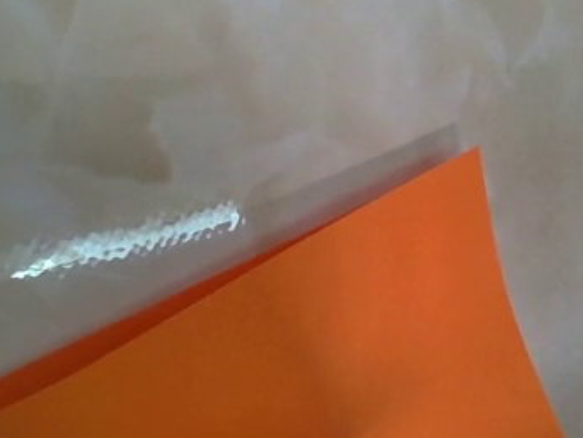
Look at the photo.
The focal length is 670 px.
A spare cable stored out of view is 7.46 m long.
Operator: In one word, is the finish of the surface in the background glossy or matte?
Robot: Glossy
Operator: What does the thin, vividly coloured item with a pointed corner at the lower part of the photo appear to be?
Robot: It appears to be a sheet of orange paper.
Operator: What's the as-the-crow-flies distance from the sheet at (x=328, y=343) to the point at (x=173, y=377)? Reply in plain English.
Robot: A straight line from the sheet at (x=328, y=343) to the point at (x=173, y=377) would be 2.6 centimeters long.
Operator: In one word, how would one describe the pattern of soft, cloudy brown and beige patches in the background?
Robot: Marbled
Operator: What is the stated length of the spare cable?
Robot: The spare cable is stated to be 7.46 m long.
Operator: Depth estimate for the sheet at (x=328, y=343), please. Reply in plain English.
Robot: The estimated depth of the sheet at (x=328, y=343) from the camera is 10.0 centimeters.
